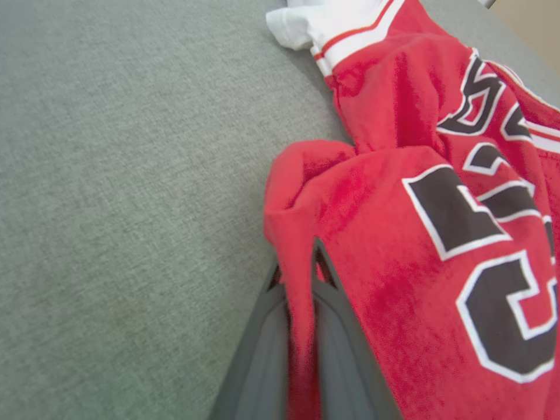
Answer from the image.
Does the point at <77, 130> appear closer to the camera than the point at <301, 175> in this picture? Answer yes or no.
No
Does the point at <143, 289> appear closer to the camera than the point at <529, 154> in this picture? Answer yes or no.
Yes
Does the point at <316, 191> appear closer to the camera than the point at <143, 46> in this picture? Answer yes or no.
Yes
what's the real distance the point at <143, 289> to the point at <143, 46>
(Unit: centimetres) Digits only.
14.5
